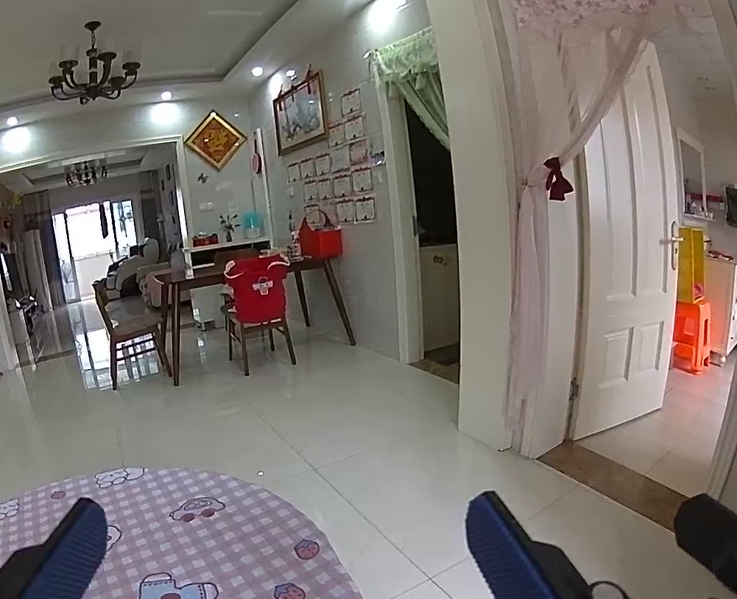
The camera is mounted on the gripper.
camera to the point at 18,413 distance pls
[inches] It's roughly 94.2 in from the lens.
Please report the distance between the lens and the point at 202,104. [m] Depth: 4.141 m.
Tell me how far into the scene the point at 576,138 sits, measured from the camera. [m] 1.621 m or so.
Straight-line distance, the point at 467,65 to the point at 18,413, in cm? Somewhere around 342.0 cm.
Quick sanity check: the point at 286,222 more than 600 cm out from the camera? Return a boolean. false
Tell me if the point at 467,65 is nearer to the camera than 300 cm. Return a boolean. true
